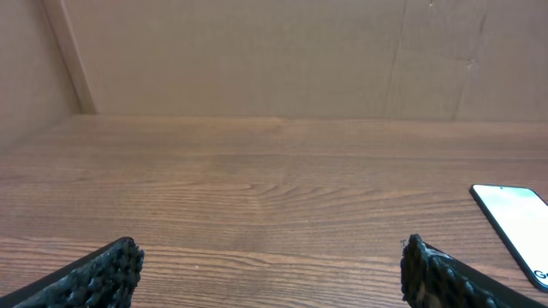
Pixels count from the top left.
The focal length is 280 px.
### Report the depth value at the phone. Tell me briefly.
Maybe 34.3 cm.

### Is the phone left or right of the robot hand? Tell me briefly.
Right for the phone.

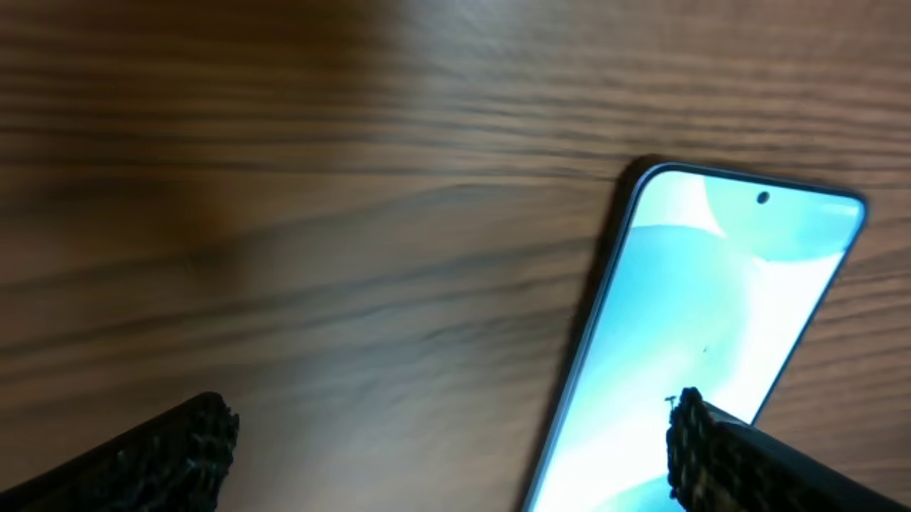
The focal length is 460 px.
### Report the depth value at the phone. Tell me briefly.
Maybe 12.5 cm.

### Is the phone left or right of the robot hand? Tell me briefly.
Right for the phone.

